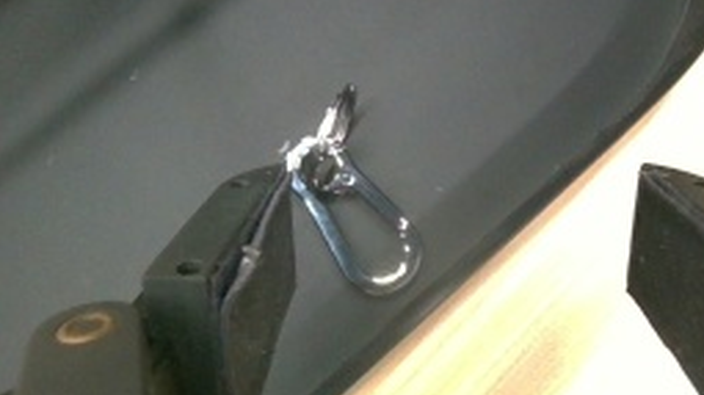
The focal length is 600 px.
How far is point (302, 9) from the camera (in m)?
0.179
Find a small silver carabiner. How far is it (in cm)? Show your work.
Location: (318, 161)
Edges: (319, 129), (391, 290)
Span in pixels = √((391 − 319)² + (290 − 129)²) = 176 px
Physical span ≈ 5.0 cm
Depth = focal length × physical span ÷ span in pixels = 600 × 5.0 ÷ 176 = 17.0 cm
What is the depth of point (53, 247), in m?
0.161
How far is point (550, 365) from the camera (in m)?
0.167
